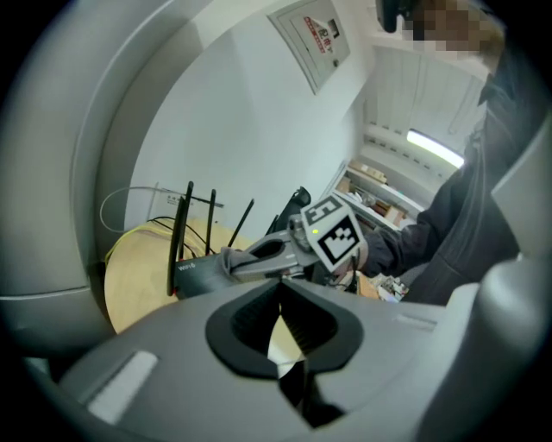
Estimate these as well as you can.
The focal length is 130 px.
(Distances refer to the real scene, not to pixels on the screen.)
Report the point-to-point distance between the spot at pixel (263, 259) and the spot at pixel (332, 146).

143.0 centimeters

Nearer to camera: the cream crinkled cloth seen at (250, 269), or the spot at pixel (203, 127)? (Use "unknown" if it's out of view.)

unknown

Depth estimate for the spot at pixel (292, 180), please.

80.8 centimeters

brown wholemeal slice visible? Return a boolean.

false

Please compare the router seen at (203, 276) and the spot at pixel (342, 212) and say which is nearer to the camera. (Use "unknown" if it's out of view.)

the spot at pixel (342, 212)

